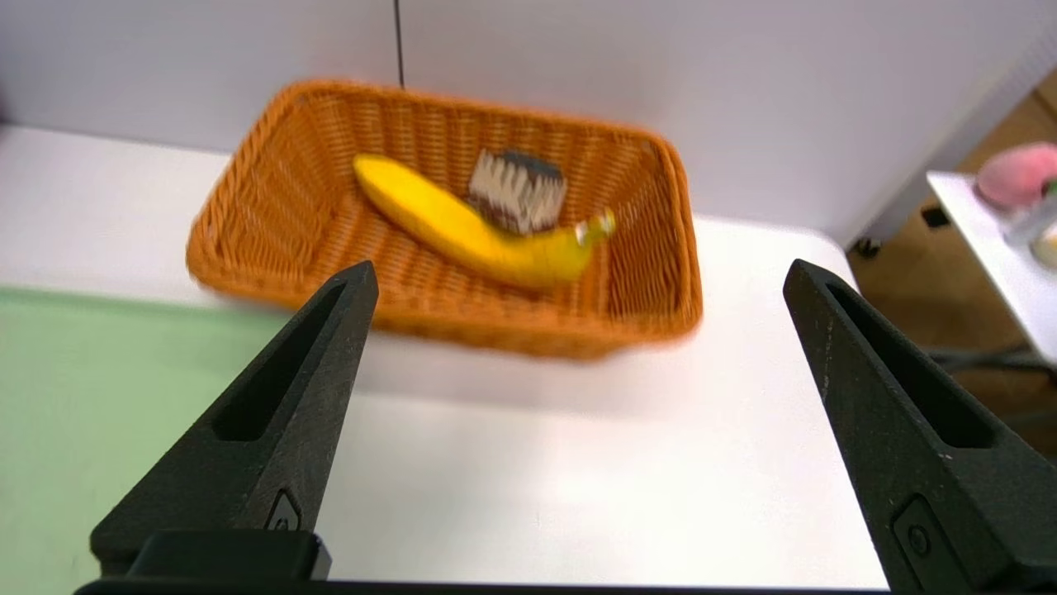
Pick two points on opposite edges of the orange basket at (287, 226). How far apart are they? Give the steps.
Real span: about 29.7 cm
Edges: (218, 182), (696, 260)
Apparent span = sqrt((696 - 218)^2 + (260 - 182)^2) = 484 px
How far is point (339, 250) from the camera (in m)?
0.399
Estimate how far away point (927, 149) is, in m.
0.441
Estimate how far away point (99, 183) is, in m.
0.422
